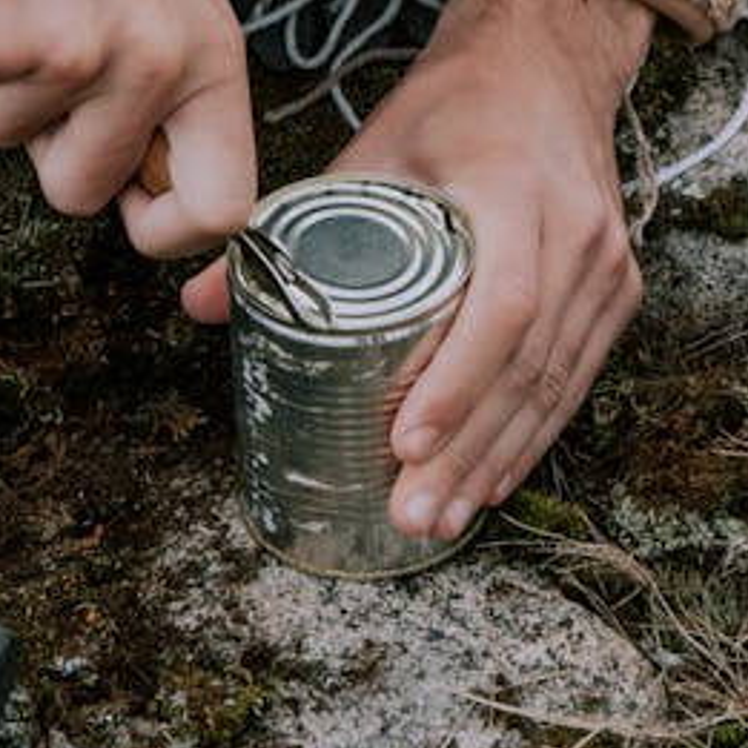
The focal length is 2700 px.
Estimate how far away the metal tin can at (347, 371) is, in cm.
207.6
